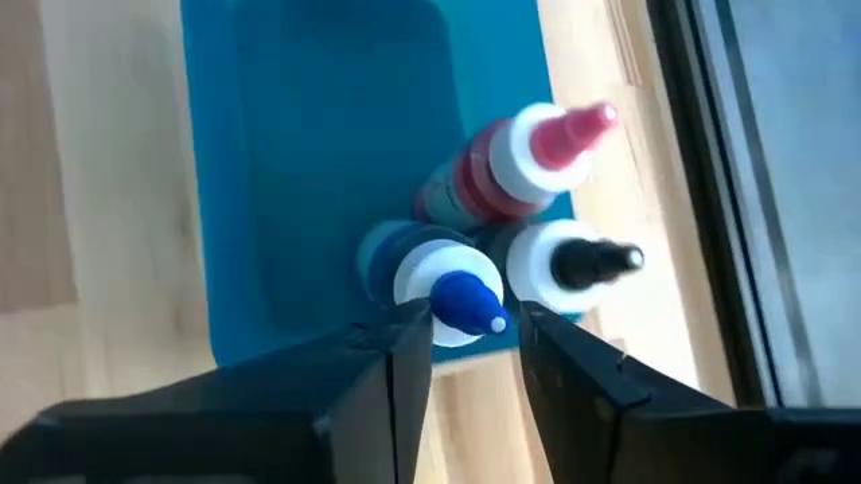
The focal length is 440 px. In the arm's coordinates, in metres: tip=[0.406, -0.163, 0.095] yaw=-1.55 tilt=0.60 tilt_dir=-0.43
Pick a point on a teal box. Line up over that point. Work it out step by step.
Teal box: pixel (310, 160)
Where the gripper would land: (480, 318)
Offset right in the picture ≈ -0.044 m
Offset up in the picture ≈ 0.072 m
Picture right, in the arm's axes = (cos(yaw), sin(yaw)) = (cos(-1.55), sin(-1.55)) = (0.021, -1.000)
Picture up, in the arm's axes = (-sin(yaw), cos(yaw)) = (1.000, 0.021)
Move = offset right * picture right + offset up * picture up = -0.044 * (0.021, -1.000) + 0.072 * (1.000, 0.021) = (0.071, 0.046) m
Goal = tip + move = (0.406, -0.163) + (0.071, 0.046) = (0.477, -0.117) m
Length of the move = sqrt(0.071^2 + 0.046^2) = 0.085 m
Lined up before moving (within 0.02 m)? 0.085 >= 0.02, so no
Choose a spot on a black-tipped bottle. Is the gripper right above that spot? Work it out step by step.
Black-tipped bottle: pixel (565, 266)
Where the gripper would land: (480, 318)
Offset right in the picture ≈ 0.024 m
Offset up in the picture ≈ 0.013 m
Picture right, in the arm's axes = (cos(yaw), sin(yaw)) = (cos(-1.55), sin(-1.55)) = (0.021, -1.000)
Picture up, in the arm's axes = (-sin(yaw), cos(yaw)) = (1.000, 0.021)
Move = offset right * picture right + offset up * picture up = 0.024 * (0.021, -1.000) + 0.013 * (1.000, 0.021) = (0.014, -0.024) m
Goal = tip + move = (0.406, -0.163) + (0.014, -0.024) = (0.420, -0.187) m
Length of the move = sqrt(0.014^2 + (-0.024)^2) = 0.028 m
Lined up (within 0.02 m)? 0.028 >= 0.02, so no
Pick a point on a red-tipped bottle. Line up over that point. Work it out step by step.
Red-tipped bottle: pixel (518, 170)
Where the gripper would land: (480, 318)
Offset right in the picture ≈ 0.014 m
Offset up in the picture ≈ 0.042 m
Picture right, in the arm's axes = (cos(yaw), sin(yaw)) = (cos(-1.55), sin(-1.55)) = (0.021, -1.000)
Picture up, in the arm's axes = (-sin(yaw), cos(yaw)) = (1.000, 0.021)
Move = offset right * picture right + offset up * picture up = 0.014 * (0.021, -1.000) + 0.042 * (1.000, 0.021) = (0.042, -0.013) m
Goal = tip + move = (0.406, -0.163) + (0.042, -0.013) = (0.448, -0.176) m
Length of the move = sqrt(0.042^2 + (-0.013)^2) = 0.044 m
Lined up before moving (within 0.02 m)? 0.044 >= 0.02, so no
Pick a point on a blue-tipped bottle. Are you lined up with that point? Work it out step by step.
Blue-tipped bottle: pixel (444, 281)
Where the gripper would land: (480, 318)
Offset right in the picture ≈ -0.010 m
Offset up in the picture ≈ 0.008 m
Picture right, in the arm's axes = (cos(yaw), sin(yaw)) = (cos(-1.55), sin(-1.55)) = (0.021, -1.000)
Picture up, in the arm's axes = (-sin(yaw), cos(yaw)) = (1.000, 0.021)
Move = offset right * picture right + offset up * picture up = -0.010 * (0.021, -1.000) + 0.008 * (1.000, 0.021) = (0.008, 0.010) m
Goal = tip + move = (0.406, -0.163) + (0.008, 0.010) = (0.414, -0.153) m
Length of the move = sqrt(0.008^2 + 0.010^2) = 0.013 m
Lined up (within 0.02 m)? 0.013 < 0.02, so yes
